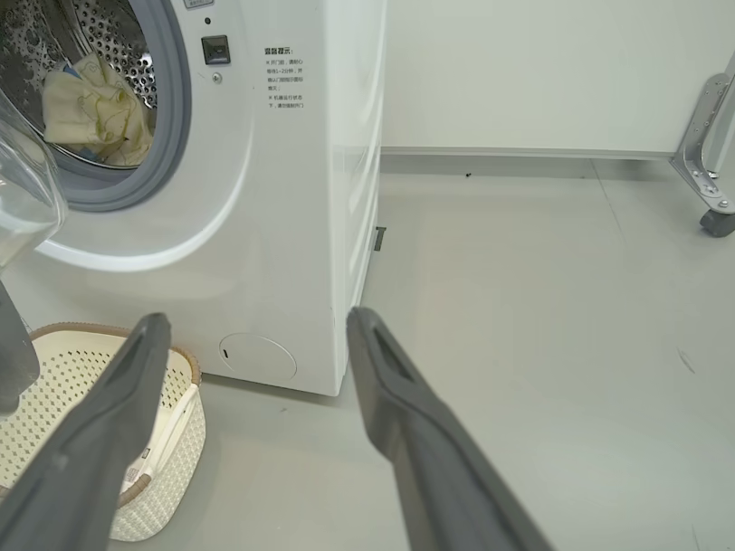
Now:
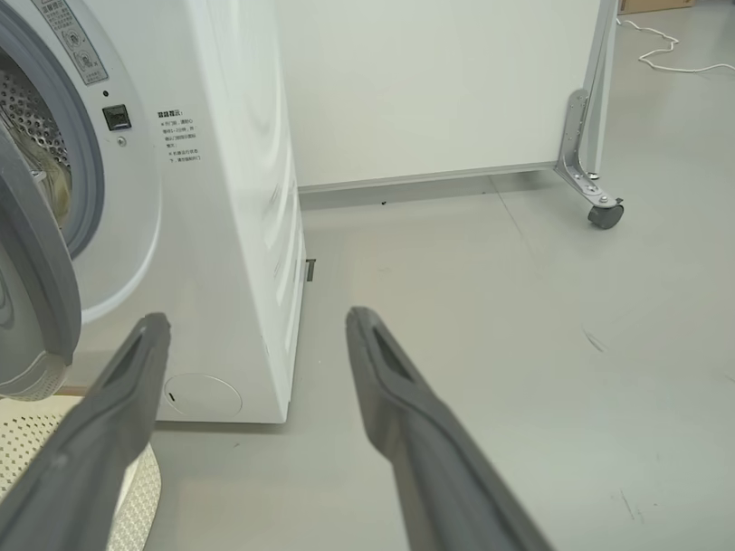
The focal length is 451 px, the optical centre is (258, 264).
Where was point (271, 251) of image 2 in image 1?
[352, 216]
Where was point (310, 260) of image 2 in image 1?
[380, 227]
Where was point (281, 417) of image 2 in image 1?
[334, 390]
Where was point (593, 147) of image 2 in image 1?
[719, 141]
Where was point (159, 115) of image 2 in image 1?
[266, 51]
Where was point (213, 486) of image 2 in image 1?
[257, 446]
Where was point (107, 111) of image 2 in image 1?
[206, 42]
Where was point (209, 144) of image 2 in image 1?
[317, 90]
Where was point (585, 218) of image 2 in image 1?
[696, 222]
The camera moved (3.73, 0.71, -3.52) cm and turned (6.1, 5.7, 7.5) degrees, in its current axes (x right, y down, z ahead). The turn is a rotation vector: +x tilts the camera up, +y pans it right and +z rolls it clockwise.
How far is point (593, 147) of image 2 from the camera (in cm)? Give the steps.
Same point in image 1: (719, 141)
Lens distortion: too large to triangulate
Depth ≈ 102.1 cm
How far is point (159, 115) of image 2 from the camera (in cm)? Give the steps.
Same point in image 1: (266, 51)
Lens distortion: small
With the camera's turn undone = (266, 51) rotated by (-6.1, -5.7, -7.5) degrees = (198, 110)
Parallax in x = 198 - 159 = 39 px
Pixels from centre = 198 - 258 = -60 px
Depth = (focal length × move right - pixels from centre × move ahead) / parallax = (451 × 3.73 - (-60) × (-3.52)) / 39 = (1682.23 - 211.2) / 39 = 1471.03 / 39 = 37.7 cm
